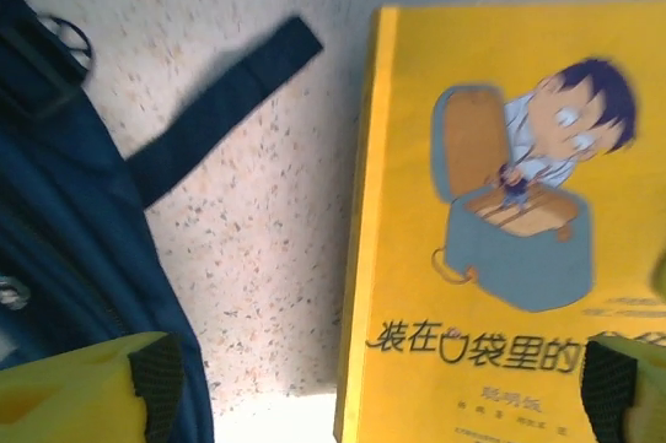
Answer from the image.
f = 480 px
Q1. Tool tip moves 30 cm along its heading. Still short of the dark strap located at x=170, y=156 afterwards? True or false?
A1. false

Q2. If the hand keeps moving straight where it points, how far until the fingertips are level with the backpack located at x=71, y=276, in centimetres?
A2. approx. 6.1 cm

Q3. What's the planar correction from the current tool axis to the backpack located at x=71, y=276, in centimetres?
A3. left 10.5 cm; down 2.9 cm

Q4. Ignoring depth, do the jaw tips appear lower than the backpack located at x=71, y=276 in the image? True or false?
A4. true

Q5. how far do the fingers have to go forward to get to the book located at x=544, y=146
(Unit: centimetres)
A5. approx. 11.9 cm

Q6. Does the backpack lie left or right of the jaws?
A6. left

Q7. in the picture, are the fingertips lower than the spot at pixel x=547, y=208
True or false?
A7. true

